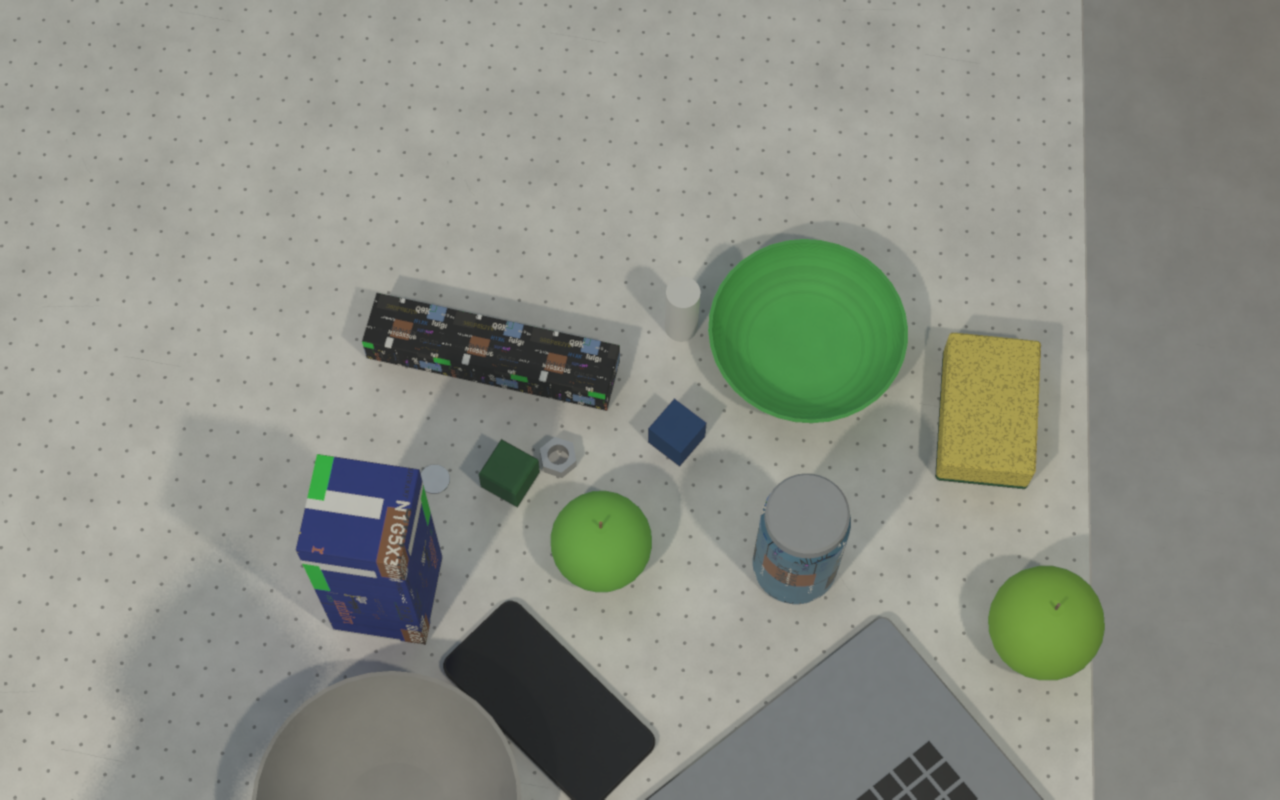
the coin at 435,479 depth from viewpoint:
5.5 ft
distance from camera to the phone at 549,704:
5.2 ft
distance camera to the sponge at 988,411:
5.4 ft
